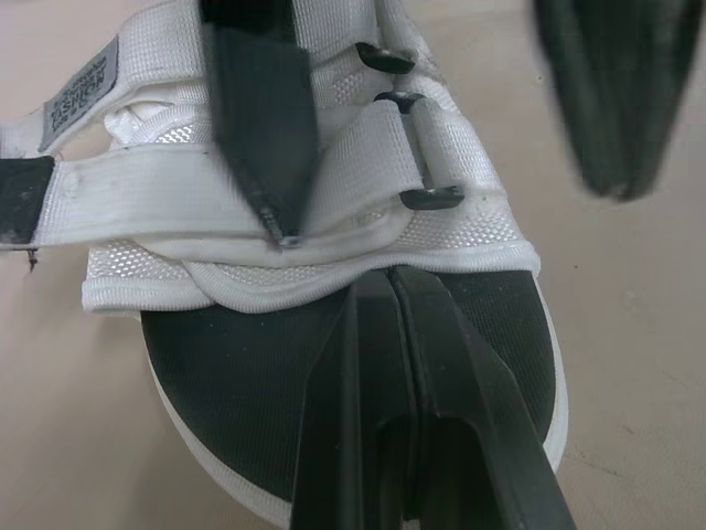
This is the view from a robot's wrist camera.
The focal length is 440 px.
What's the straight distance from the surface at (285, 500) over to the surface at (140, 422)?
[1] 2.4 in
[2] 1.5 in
[2]
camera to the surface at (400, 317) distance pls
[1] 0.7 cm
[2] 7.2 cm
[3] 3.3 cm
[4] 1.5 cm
[2]
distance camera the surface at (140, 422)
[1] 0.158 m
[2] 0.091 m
[2]
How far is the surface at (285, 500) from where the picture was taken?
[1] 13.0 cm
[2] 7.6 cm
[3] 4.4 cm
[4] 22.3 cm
[2]
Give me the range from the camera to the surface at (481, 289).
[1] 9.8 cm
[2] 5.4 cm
[1]
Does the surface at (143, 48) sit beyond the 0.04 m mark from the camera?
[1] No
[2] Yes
[2]
